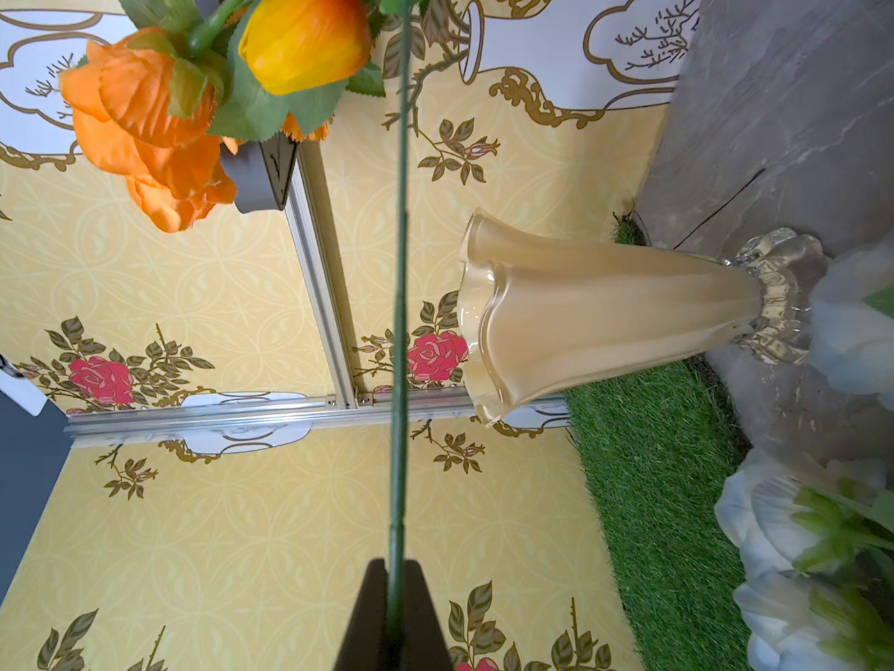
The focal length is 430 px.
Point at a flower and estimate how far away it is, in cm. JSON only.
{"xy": [305, 44], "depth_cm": 13.8}
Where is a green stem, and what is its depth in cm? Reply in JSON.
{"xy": [203, 34], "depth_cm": 17.4}
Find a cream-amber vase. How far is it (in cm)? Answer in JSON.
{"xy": [570, 313], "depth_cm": 26.7}
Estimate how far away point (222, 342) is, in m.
0.714
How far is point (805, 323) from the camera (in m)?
0.286
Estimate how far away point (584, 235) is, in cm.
57.2
